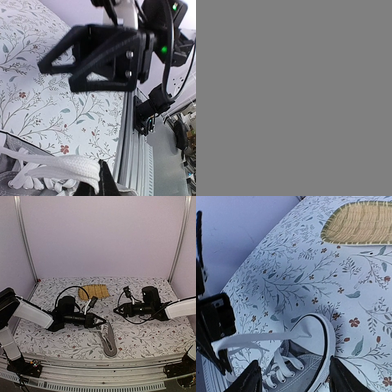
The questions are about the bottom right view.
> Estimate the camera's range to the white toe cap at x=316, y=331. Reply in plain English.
The white toe cap at x=316, y=331 appears at a camera distance of 0.196 meters.
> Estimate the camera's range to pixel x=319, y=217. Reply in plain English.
Pixel x=319, y=217 appears at a camera distance of 0.431 meters.
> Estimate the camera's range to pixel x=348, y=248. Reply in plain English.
Pixel x=348, y=248 appears at a camera distance of 0.290 meters.
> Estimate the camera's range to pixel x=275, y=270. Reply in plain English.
Pixel x=275, y=270 appears at a camera distance of 0.417 meters.
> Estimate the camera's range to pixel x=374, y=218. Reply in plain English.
Pixel x=374, y=218 appears at a camera distance of 0.268 meters.
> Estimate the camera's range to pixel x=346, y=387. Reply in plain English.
Pixel x=346, y=387 appears at a camera distance of 0.062 meters.
